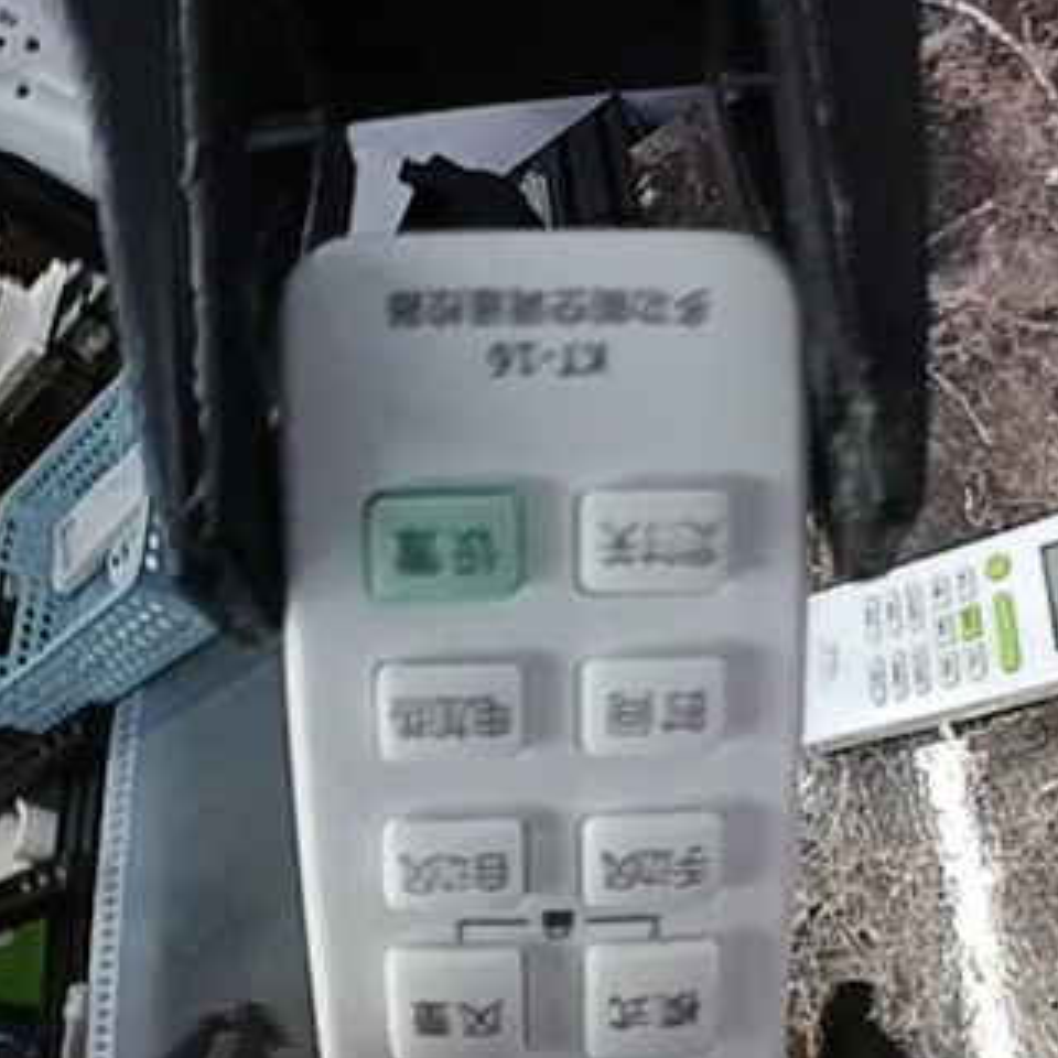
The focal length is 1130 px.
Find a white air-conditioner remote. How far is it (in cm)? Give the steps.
Location: (543, 428)
Edge pixels: (295, 760), (795, 760)
Size in the image = 795 - 295 = 500 px
Physical size ≈ 3.4 cm
Depth = focal length · physical size / size in the image = 1130 · 3.4 / 500 = 7.7 cm
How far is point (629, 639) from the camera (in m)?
0.07
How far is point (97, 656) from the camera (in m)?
0.72
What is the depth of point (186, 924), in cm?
60.5
